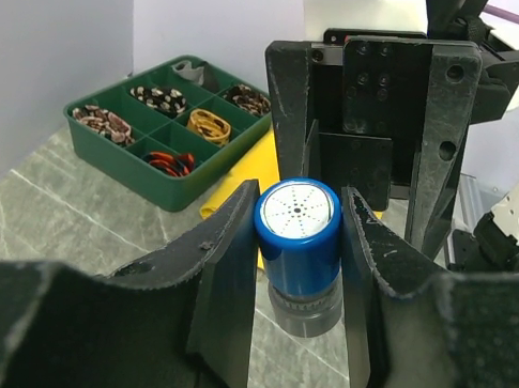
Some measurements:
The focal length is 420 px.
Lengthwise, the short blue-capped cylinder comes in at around 3.7 centimetres.
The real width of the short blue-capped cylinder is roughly 1.8 centimetres.
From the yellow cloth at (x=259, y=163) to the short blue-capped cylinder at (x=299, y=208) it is 61.3 centimetres.
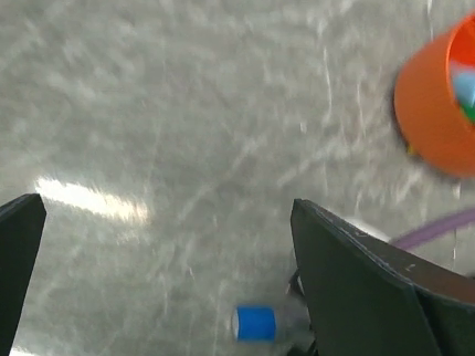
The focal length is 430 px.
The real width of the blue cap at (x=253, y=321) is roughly 3.6 centimetres.
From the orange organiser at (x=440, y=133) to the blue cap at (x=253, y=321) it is 23.3 centimetres.
